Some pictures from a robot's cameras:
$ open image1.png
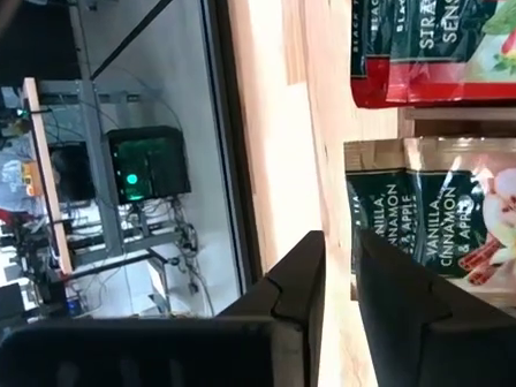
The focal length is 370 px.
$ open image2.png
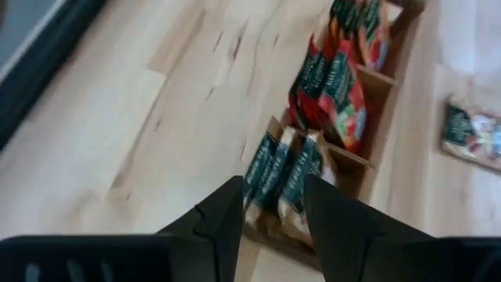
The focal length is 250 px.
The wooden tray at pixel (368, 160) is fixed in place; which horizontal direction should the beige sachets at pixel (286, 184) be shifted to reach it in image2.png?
right

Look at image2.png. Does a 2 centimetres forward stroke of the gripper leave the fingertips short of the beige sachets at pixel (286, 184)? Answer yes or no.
yes

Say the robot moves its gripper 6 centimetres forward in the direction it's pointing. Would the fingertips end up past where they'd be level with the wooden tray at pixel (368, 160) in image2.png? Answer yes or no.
no

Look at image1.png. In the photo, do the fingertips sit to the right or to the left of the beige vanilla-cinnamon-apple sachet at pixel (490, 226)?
left

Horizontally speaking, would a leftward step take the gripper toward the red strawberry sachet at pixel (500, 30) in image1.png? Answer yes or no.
no

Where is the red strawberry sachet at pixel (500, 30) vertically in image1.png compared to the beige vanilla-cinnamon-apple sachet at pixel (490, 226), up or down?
up

